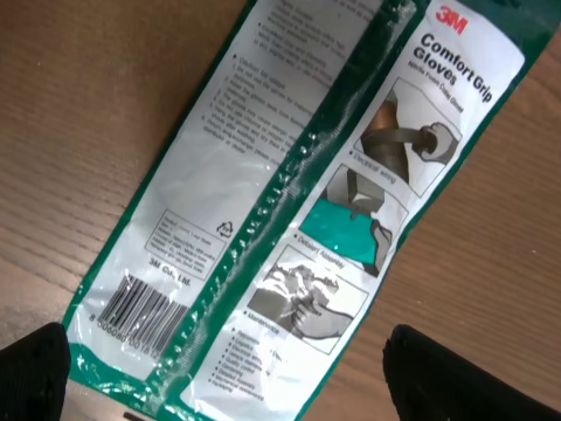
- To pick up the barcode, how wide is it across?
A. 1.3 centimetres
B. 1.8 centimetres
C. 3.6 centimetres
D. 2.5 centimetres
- C
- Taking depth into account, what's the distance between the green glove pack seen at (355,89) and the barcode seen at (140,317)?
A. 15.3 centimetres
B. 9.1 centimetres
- A
